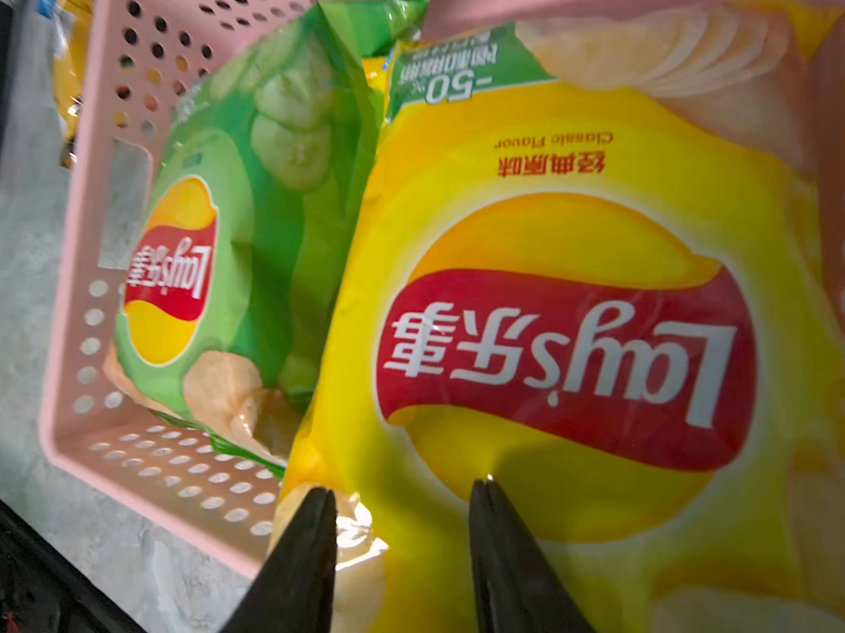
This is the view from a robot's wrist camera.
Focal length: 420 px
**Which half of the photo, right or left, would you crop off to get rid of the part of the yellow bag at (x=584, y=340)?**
right

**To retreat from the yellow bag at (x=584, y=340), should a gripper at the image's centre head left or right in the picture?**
left

